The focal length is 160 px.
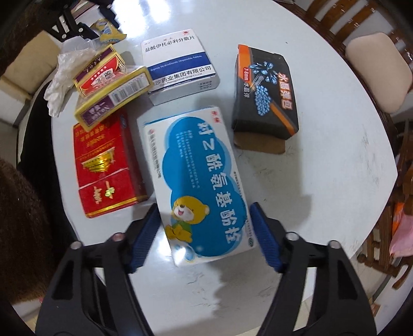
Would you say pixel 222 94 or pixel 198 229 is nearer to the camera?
pixel 198 229

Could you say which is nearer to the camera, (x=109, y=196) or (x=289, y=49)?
(x=109, y=196)

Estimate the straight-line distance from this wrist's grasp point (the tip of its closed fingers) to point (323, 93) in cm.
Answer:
17.7

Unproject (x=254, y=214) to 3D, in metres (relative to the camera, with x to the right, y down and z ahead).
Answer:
(0.031, 0.031, 0.098)

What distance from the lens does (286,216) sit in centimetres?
11.3

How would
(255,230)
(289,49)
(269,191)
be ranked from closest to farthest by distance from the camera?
(255,230) → (269,191) → (289,49)

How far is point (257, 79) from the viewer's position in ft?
0.349

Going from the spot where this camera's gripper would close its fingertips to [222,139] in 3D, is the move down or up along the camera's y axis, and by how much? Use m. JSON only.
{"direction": "up", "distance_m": 0.054}

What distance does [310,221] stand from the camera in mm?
112

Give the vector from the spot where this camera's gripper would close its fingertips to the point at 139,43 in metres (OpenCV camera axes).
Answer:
(-0.085, -0.190, 0.012)

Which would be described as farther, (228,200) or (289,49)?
(289,49)

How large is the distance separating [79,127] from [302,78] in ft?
0.756

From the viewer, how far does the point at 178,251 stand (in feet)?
0.302

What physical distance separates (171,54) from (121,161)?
10.6cm

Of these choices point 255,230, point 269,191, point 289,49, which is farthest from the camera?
point 289,49

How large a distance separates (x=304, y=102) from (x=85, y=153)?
20.5 centimetres

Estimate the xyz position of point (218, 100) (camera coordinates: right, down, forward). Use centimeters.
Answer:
(1.0, -5.6, 12.7)

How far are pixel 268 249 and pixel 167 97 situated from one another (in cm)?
13.3

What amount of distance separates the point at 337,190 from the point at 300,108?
0.290ft

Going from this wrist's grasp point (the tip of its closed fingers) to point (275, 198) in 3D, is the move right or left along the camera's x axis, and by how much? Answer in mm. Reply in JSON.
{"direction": "right", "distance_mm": 54}

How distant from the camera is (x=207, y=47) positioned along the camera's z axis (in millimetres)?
137

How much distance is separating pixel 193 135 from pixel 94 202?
3.55 inches

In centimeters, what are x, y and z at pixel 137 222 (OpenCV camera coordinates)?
(-4.1, 3.4, 8.3)

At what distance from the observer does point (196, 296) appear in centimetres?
10.4

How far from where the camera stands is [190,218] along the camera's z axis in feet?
0.312

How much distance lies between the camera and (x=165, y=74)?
4.52 inches

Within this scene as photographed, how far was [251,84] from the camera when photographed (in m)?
0.105
